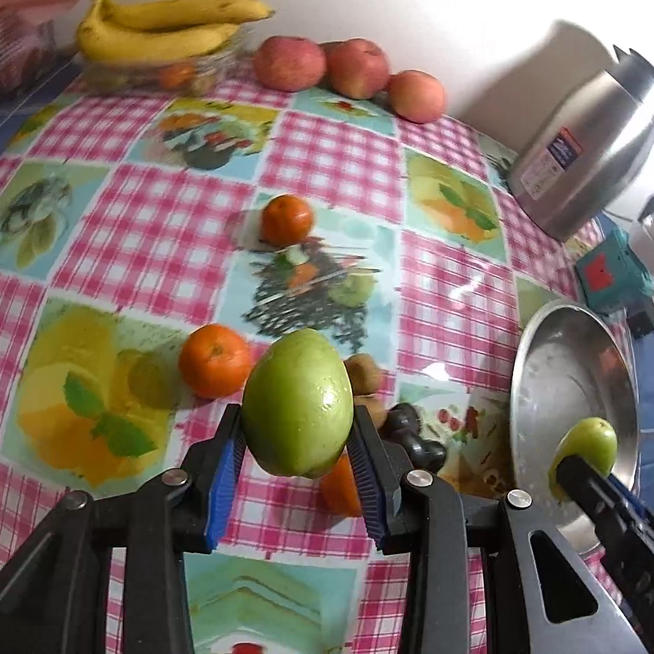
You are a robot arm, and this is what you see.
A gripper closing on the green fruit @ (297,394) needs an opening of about 3.4 cm.
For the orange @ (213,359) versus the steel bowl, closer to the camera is the orange.
